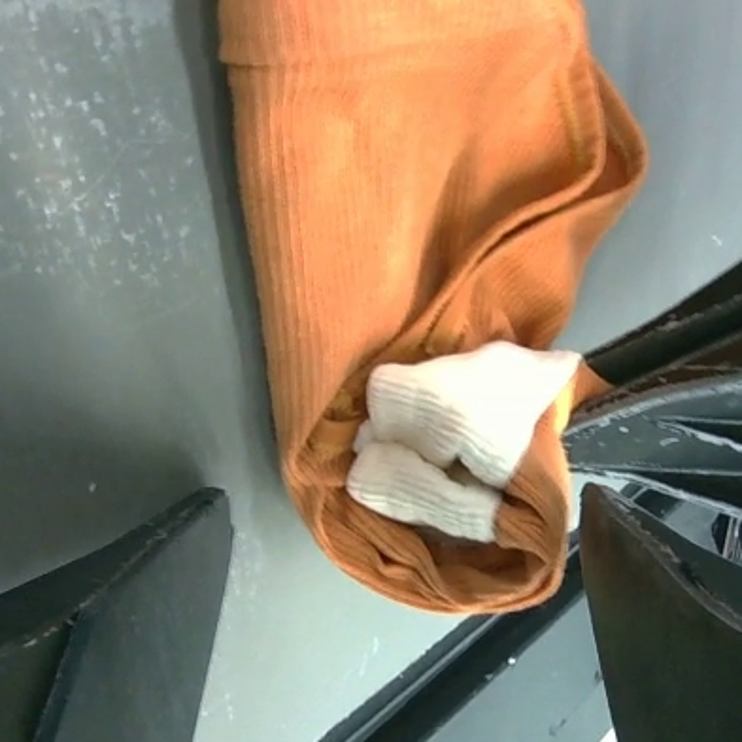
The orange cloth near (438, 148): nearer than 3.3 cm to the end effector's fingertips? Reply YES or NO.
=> NO
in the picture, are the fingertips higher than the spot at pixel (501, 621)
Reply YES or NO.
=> YES
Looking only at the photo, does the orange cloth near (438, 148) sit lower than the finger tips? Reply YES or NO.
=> NO
